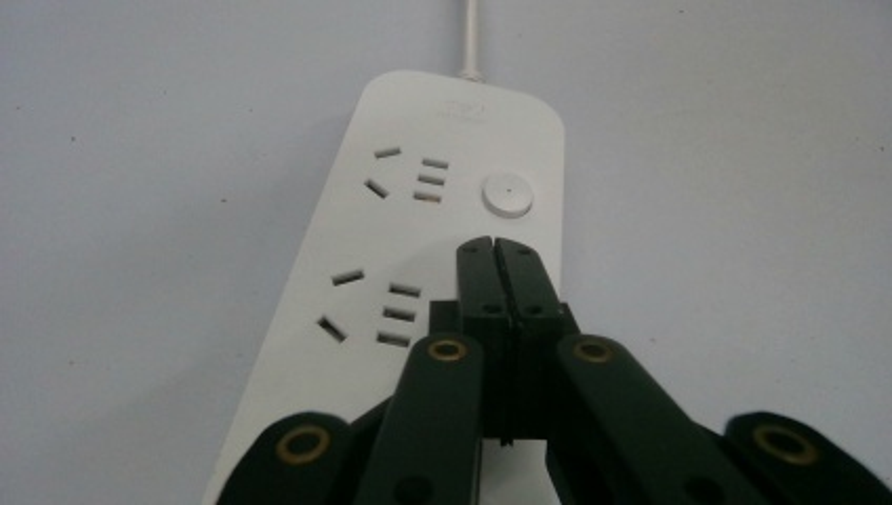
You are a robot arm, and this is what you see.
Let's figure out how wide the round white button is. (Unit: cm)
roughly 1.4 cm
